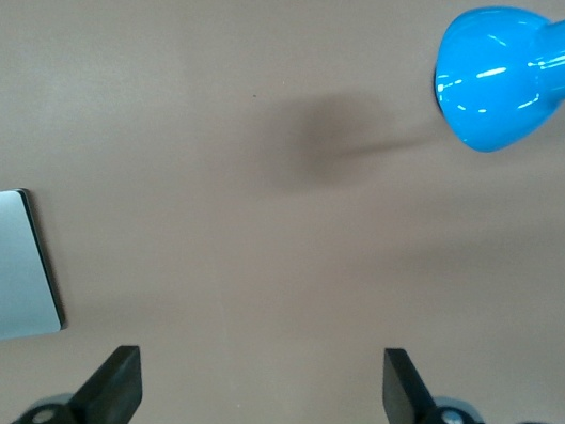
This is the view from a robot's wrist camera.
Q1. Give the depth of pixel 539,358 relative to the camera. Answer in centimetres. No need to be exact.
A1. 63 centimetres

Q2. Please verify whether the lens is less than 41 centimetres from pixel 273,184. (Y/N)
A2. N

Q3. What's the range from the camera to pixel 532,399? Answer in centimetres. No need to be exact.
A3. 65 centimetres

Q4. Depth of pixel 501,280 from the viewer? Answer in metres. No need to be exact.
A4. 0.60 metres

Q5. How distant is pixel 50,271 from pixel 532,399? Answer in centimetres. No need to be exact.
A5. 76 centimetres

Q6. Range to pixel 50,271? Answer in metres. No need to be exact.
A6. 0.60 metres

